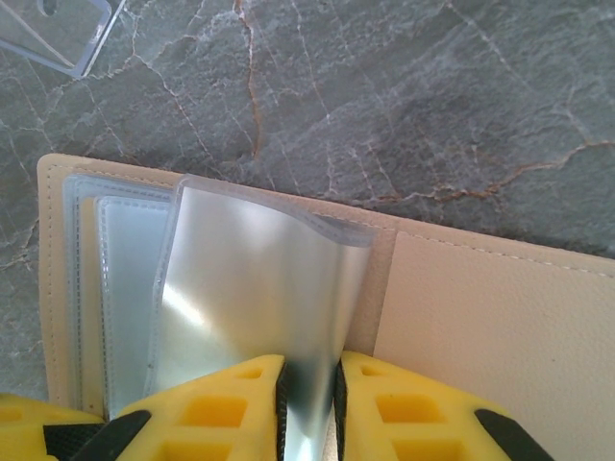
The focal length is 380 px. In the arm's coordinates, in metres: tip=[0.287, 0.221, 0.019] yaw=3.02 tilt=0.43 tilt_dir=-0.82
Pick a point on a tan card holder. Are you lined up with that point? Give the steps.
Tan card holder: pixel (480, 317)
Where the gripper would land: (312, 368)
Gap right in the picture ≈ 0.037 m
Gap up in the picture ≈ 0.017 m
Picture right, in the arm's axes = (cos(yaw), sin(yaw)) = (cos(3.02), sin(3.02)) = (-0.993, 0.121)
Picture up, in the arm's axes = (-sin(yaw), cos(yaw)) = (-0.121, -0.993)
Move = gap right × picture right + gap up × picture up = 0.037 × (-0.993, 0.121) + 0.017 × (-0.121, -0.993) = (-0.039, -0.012) m
Target = tip + move = (0.287, 0.221) + (-0.039, -0.012) = (0.248, 0.209) m
Distance to move = √((-0.039)² + (-0.012)²) = 0.041 m
Lined up (within 0.02 m)? 0.041 ≥ 0.02, so no
